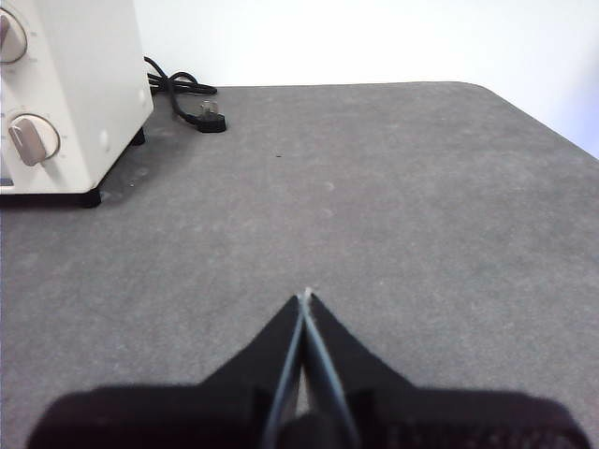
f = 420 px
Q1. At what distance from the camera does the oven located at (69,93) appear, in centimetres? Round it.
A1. About 33 centimetres.

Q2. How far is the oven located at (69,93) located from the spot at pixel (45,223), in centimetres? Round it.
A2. They're about 12 centimetres apart.

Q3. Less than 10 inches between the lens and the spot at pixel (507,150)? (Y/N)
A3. N

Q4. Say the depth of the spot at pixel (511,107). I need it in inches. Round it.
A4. Roughly 26 inches from the viewpoint.

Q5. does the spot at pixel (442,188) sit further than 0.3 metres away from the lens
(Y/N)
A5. Y

